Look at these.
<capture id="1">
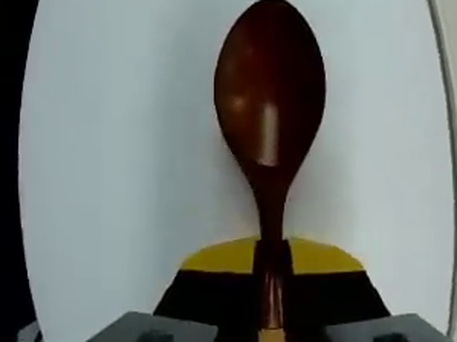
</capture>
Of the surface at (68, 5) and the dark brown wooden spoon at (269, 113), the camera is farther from the surface at (68, 5).
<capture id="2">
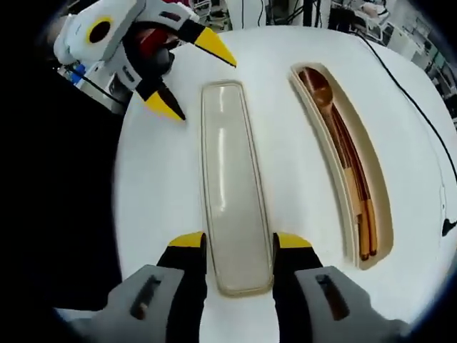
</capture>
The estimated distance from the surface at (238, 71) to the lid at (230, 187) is 17 centimeters.
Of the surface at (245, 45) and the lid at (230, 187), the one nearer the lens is the lid at (230, 187).
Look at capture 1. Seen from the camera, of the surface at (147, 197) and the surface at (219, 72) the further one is the surface at (147, 197).
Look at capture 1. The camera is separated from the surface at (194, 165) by 15 centimeters.
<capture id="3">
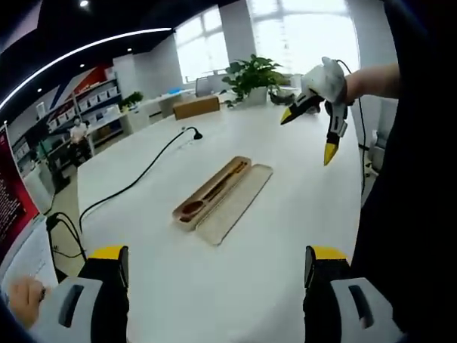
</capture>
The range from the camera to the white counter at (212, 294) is 18 centimeters.
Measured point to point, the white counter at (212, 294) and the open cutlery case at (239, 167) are 30 centimeters apart.
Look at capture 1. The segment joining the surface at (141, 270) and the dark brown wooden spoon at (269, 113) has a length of 10 centimeters.
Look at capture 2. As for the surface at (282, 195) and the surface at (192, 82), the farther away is the surface at (192, 82).
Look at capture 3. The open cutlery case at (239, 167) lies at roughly 41 centimeters from the camera.
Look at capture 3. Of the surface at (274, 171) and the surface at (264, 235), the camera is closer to the surface at (264, 235).
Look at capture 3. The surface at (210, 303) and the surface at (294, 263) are 14 centimeters apart.
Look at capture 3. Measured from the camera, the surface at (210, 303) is 17 centimeters away.
